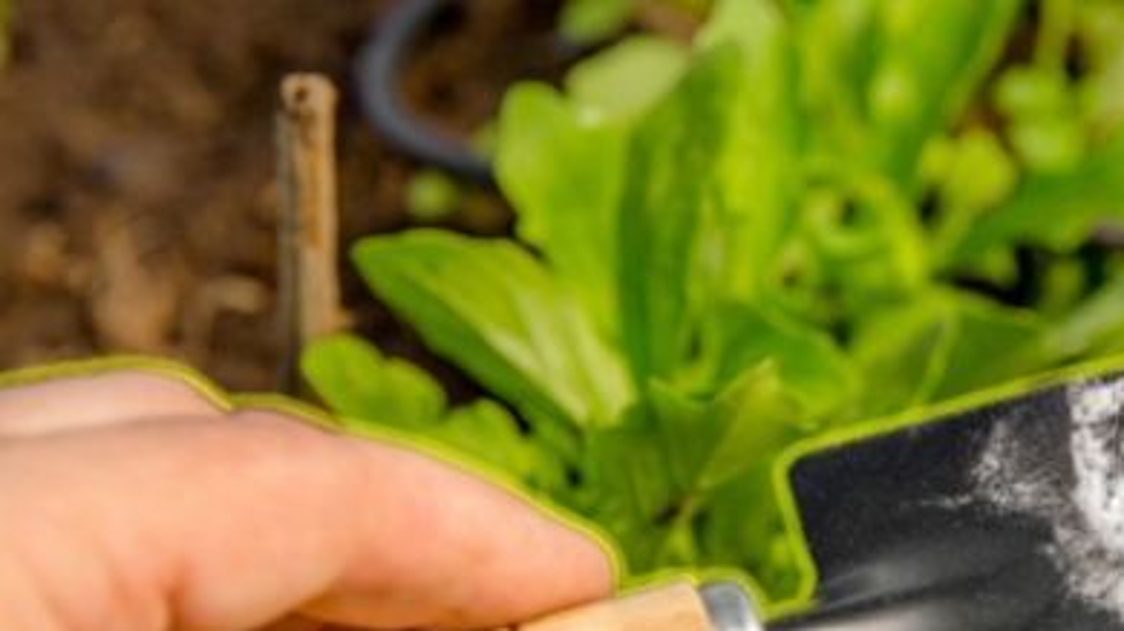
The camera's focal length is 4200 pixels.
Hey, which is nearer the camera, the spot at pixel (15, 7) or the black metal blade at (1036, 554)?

The black metal blade at (1036, 554).

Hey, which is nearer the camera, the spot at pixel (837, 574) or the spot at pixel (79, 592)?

The spot at pixel (79, 592).

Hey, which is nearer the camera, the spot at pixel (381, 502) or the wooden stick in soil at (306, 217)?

The spot at pixel (381, 502).

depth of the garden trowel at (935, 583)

62.3 cm.

